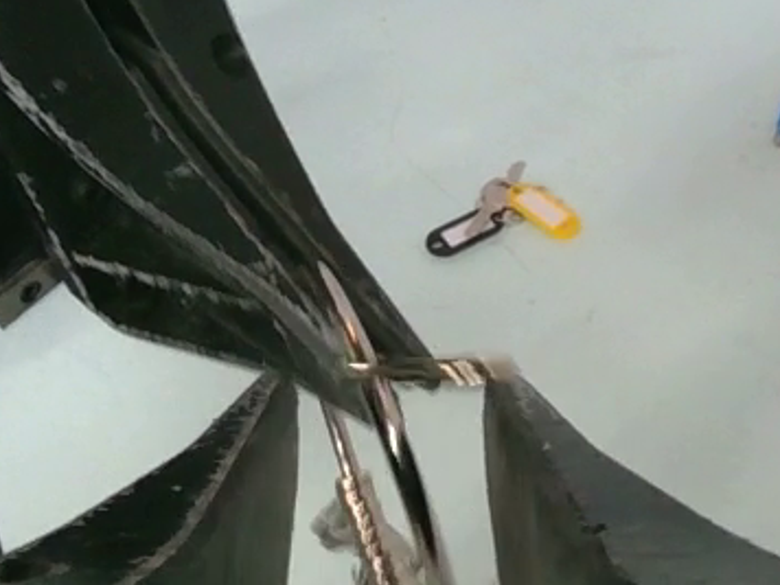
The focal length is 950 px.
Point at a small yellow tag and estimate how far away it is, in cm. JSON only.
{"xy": [540, 207], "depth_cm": 55.4}
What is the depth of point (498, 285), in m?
0.53
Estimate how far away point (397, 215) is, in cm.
56.9
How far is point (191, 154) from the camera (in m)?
0.18
